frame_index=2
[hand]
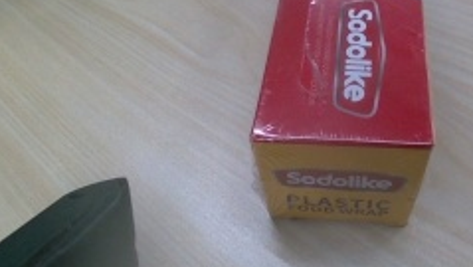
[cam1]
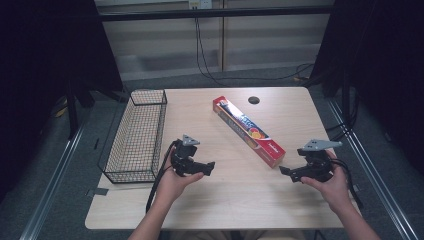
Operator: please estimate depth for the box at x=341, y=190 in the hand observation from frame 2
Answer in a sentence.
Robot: The box at x=341, y=190 in the hand observation from frame 2 sits about 139 millimeters away.
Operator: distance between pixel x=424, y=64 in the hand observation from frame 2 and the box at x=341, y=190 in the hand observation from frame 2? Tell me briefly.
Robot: Approximately 49 millimeters.
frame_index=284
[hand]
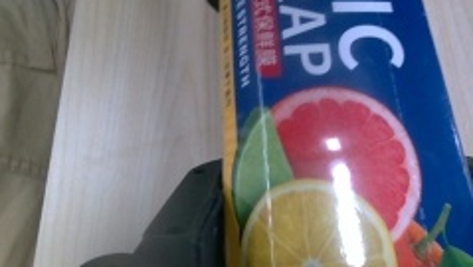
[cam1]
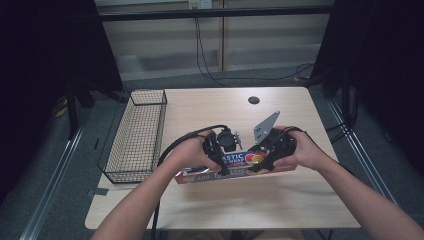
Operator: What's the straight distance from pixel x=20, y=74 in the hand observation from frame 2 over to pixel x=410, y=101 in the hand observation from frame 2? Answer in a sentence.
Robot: The distance is about 201 millimeters.
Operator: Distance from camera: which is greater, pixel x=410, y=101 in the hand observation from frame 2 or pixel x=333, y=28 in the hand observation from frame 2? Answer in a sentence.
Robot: Pixel x=333, y=28 in the hand observation from frame 2 is further.
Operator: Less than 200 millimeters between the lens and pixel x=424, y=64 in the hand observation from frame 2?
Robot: Yes
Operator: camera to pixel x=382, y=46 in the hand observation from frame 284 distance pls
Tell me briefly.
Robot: Close to 75 millimeters.
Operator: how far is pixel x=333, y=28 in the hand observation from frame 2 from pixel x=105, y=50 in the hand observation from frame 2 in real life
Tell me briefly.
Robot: Straight line: 140 millimeters.
